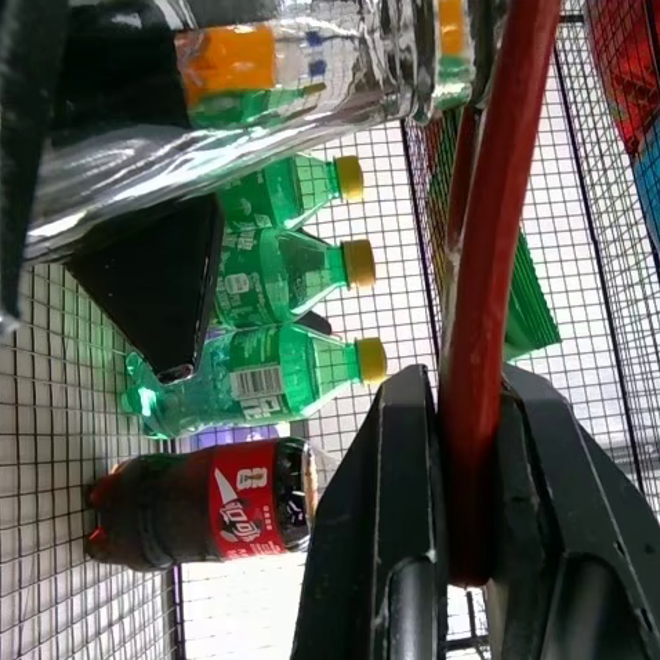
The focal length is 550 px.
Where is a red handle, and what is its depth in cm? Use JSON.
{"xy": [481, 279], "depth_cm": 6.8}
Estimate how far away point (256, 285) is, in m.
0.315
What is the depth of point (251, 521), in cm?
26.4
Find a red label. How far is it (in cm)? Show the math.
Position in the image: (245, 523)
Endpoints: (239, 445), (250, 555)
Span in pixels = √((250 − 239)² + (555 − 445)²) = 111 px
Actual span ≈ 5.5 cm
Depth = focal length × actual span / span in pixels = 550 × 5.5 / 111 = 27.3 cm
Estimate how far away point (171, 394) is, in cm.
32.0
